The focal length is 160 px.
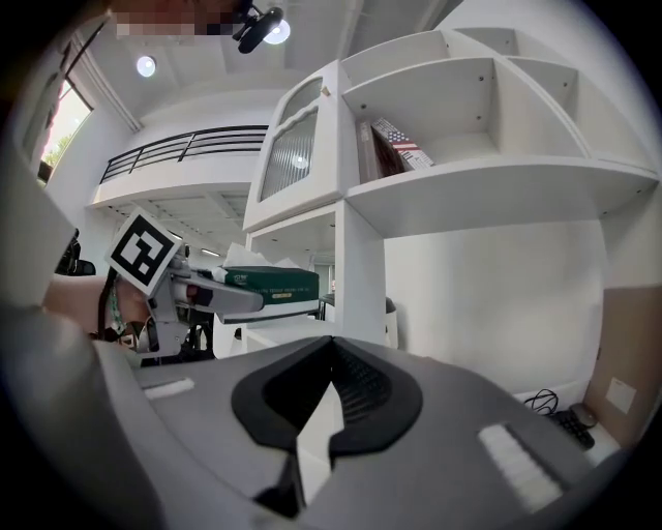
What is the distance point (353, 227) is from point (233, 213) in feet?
10.963

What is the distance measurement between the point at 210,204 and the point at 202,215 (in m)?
0.705

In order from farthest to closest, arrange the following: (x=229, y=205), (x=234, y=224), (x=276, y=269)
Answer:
1. (x=234, y=224)
2. (x=229, y=205)
3. (x=276, y=269)

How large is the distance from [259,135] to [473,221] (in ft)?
9.911

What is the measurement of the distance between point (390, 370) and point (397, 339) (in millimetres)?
1236

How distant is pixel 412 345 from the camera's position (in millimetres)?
990

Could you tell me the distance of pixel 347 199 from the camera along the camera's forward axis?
0.232 meters

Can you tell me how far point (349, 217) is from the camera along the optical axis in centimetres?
23.9

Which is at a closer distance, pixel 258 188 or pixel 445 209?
pixel 445 209

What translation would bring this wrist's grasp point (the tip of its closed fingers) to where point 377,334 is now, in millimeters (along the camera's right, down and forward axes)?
(99, 99, 195)

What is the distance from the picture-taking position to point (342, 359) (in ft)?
0.298

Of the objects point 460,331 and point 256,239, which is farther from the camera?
point 460,331

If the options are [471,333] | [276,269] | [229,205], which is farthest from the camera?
[229,205]

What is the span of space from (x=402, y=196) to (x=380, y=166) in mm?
138

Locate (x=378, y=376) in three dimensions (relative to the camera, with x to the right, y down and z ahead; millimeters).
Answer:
(21, 54, 62)

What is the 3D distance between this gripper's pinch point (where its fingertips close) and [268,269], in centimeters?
14.5

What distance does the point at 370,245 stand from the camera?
0.310 m

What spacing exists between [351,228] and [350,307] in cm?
12.2

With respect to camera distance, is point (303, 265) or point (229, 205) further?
point (229, 205)

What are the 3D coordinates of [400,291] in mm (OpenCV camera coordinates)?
(533, 231, 1157)

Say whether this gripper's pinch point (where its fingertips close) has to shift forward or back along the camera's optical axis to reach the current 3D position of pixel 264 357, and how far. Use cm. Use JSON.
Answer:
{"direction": "back", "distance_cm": 3.5}

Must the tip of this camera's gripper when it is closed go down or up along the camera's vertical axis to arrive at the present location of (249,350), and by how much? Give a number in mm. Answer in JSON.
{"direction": "down", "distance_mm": 165}

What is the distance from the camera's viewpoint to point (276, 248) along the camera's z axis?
0.438 meters

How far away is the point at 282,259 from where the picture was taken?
455 millimetres

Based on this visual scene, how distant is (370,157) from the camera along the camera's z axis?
0.289 m

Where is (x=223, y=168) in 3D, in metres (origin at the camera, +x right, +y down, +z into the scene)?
(-1.466, -1.264, 1.667)

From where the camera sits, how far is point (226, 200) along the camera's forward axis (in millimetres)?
2366
